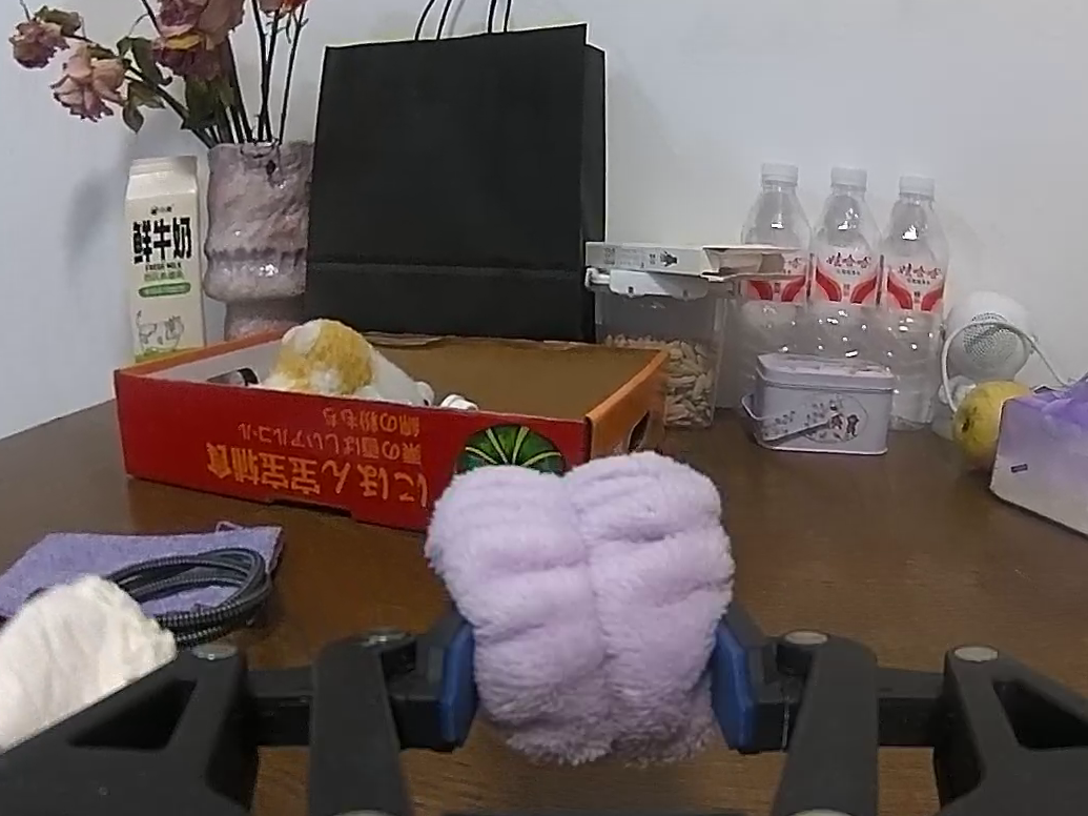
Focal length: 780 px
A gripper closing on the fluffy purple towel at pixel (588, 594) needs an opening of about 4.4 cm.
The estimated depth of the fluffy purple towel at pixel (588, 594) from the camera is 12.0 cm.
